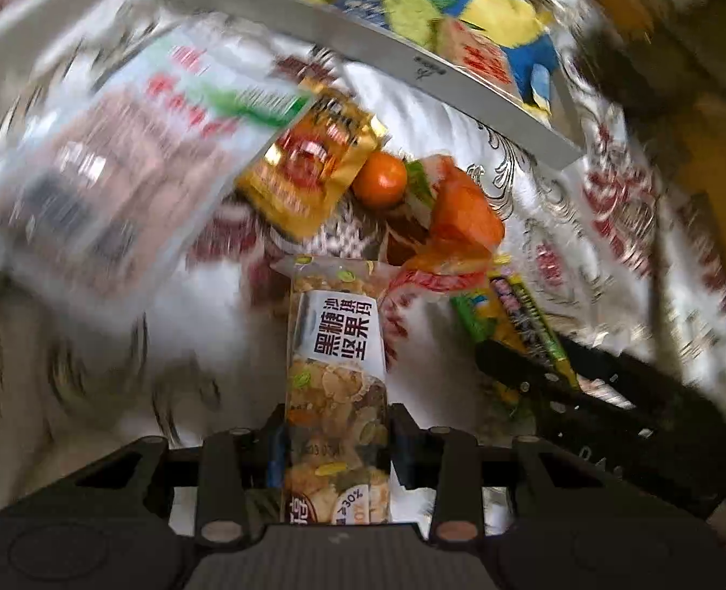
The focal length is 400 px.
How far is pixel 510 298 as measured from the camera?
221mm

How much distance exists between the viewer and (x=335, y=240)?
0.21 m

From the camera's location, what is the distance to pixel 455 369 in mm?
218

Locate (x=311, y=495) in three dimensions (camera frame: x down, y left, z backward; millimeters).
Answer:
(61, 15, -111)

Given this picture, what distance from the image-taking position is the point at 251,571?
47 mm

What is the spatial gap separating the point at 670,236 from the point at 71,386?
0.54m

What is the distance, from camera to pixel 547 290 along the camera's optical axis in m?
0.29

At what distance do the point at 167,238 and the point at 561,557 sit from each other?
14.8 centimetres

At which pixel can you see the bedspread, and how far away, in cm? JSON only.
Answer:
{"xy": [40, 375], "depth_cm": 10.8}

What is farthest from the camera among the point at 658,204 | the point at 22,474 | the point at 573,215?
the point at 658,204

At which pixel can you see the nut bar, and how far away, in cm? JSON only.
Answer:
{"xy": [337, 375], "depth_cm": 13.2}

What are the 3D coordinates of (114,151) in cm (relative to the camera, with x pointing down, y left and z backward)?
(-5.9, 9.7, -12.9)

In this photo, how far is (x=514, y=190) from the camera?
305 millimetres

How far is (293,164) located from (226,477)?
156mm

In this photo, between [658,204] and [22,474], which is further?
[658,204]

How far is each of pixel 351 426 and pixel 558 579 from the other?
0.09 metres

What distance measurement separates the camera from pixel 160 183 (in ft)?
0.45

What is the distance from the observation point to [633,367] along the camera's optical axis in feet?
0.64
